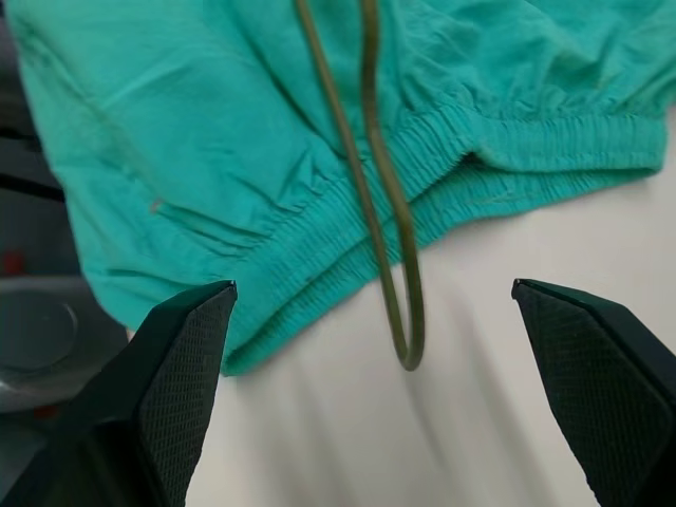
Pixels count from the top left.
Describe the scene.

A teal garment with a gathered elastic edge lies on a white surface, with a thin olive-coloured loop in front of it. Two black gripper fingers reach in from the lower corners. Some dark and grey items are blurred at the left.

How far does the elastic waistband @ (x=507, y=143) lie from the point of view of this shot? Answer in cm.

16.6

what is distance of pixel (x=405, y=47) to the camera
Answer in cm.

15.6

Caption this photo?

A robot gripper hovers open over a teal garment and a thin looped cord.

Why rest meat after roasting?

Resting helps the meat keep its juices when it is sliced.

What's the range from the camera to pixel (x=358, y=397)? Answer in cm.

17.6

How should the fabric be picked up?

Pinch a fold and lift gently.

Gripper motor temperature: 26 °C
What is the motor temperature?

26 °C

